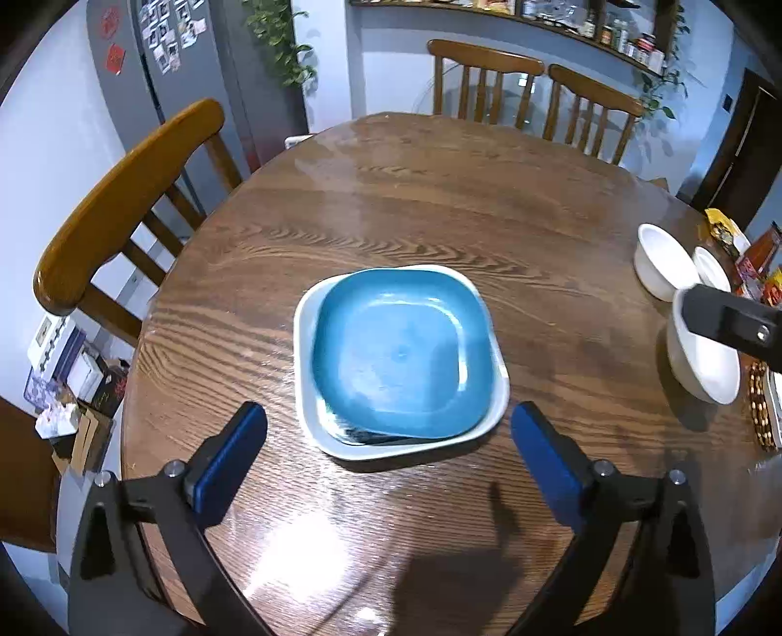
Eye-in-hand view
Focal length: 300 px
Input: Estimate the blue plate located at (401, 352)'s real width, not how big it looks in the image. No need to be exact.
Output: around 0.13 metres
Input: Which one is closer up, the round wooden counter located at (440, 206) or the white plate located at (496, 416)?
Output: the white plate
